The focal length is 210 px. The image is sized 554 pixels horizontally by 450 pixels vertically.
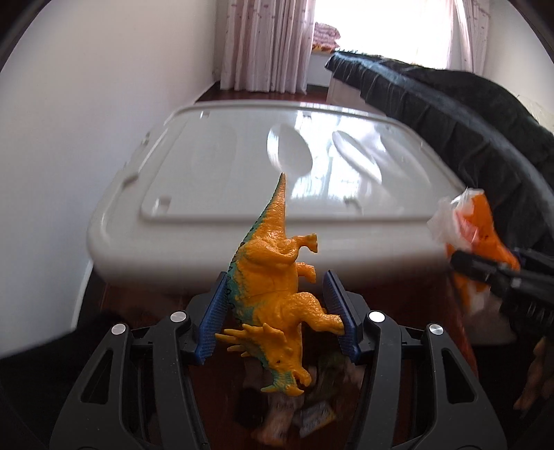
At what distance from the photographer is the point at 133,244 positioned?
17.9 cm

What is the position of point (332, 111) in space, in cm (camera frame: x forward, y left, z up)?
(47.0, -13.5, 28.5)

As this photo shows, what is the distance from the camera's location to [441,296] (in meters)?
0.230

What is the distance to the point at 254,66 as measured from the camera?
1.483 metres

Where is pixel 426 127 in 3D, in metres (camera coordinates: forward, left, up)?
(0.437, -0.408, 0.270)

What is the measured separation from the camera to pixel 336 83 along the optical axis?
114.8cm

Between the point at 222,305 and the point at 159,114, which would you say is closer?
the point at 222,305

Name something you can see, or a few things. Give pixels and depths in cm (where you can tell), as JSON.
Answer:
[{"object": "white wall", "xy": [86, 121]}, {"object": "dark blanket", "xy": [467, 114]}, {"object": "orange toy dinosaur", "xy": [273, 287], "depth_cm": 9.5}, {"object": "white plastic bin lid", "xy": [277, 172]}]

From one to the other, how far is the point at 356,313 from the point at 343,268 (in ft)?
0.376

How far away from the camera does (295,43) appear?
1347 mm

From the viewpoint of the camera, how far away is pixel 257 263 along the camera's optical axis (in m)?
0.098

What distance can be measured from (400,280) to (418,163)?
0.925 ft

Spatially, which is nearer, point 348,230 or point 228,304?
point 228,304

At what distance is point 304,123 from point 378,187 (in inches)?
8.51

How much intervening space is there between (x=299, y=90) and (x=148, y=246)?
206.5 centimetres

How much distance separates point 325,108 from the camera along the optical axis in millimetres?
467

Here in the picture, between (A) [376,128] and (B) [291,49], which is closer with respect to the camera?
(A) [376,128]

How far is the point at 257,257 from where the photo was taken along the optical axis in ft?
0.320
